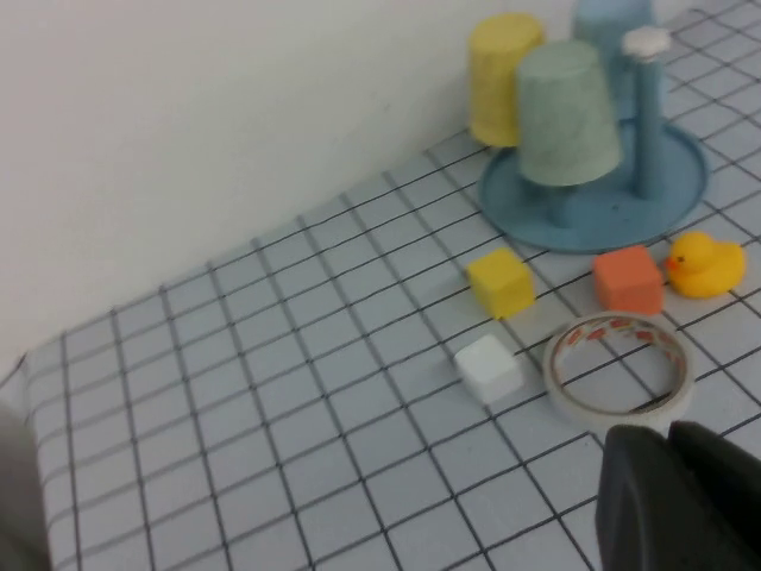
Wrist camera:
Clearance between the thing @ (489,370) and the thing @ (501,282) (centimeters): 4 cm
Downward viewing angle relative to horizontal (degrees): 42°
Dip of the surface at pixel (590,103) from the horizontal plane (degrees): 80°
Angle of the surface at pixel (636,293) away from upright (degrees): 2°
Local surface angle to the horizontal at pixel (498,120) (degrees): 88°
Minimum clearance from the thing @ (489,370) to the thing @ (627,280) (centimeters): 8 cm
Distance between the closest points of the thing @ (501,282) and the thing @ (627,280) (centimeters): 4 cm
